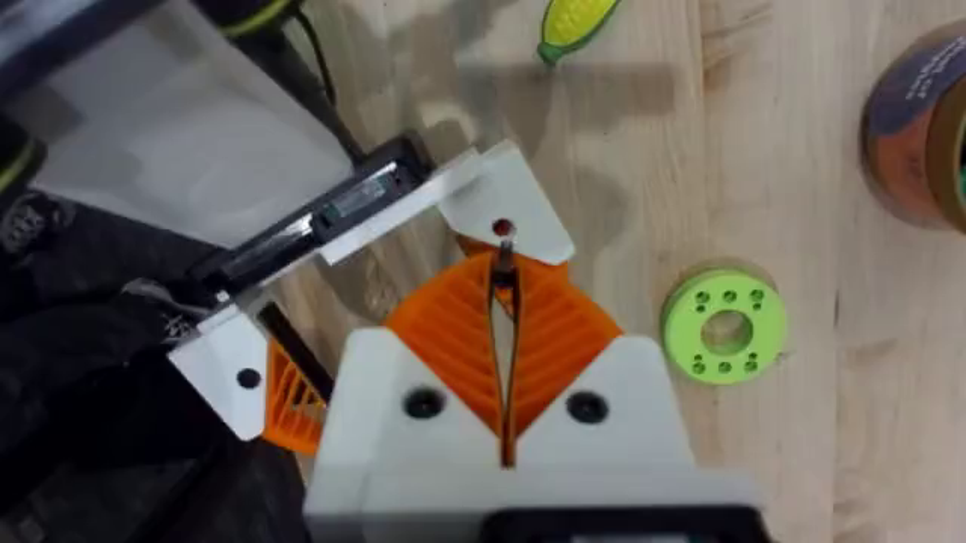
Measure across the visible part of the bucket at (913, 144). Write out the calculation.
Actual size ~ 12.5 cm
Opposite edges: (912, 44), (912, 222)
Size in the image = 222 - 44 = 178 px
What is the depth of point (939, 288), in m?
0.419
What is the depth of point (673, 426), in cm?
11.1
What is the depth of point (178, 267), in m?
1.296
